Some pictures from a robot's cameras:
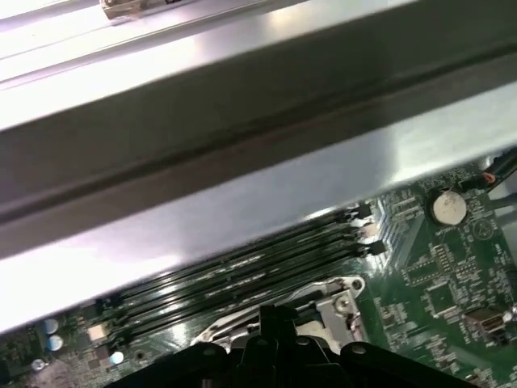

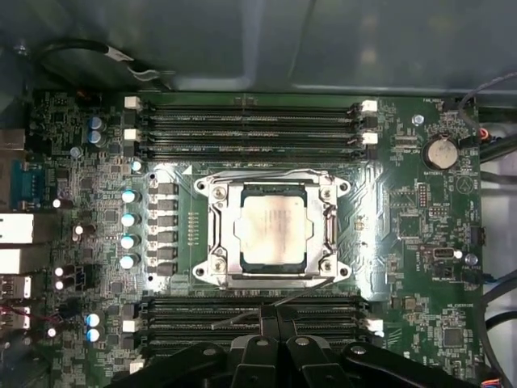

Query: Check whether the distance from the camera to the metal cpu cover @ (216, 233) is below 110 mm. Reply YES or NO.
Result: NO
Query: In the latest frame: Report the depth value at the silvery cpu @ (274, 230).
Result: 203 mm
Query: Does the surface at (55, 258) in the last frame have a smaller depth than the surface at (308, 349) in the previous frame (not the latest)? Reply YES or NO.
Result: NO
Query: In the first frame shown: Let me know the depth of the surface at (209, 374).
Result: 101 mm
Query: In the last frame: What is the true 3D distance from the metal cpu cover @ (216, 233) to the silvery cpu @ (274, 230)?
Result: 37 mm
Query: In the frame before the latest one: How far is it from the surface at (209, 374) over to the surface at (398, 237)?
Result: 134 mm
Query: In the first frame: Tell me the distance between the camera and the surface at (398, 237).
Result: 187 mm
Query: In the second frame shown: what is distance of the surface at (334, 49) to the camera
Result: 162 mm
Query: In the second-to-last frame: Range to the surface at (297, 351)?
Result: 108 mm
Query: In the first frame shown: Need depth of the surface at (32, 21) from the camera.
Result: 206 mm
